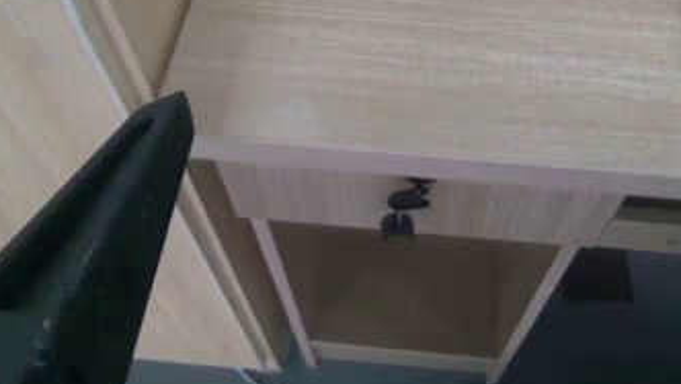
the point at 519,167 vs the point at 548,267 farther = point at 548,267
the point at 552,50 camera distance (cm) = 44.5
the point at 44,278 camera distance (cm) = 9.2
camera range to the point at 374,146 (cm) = 41.2
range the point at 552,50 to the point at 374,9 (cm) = 12.6
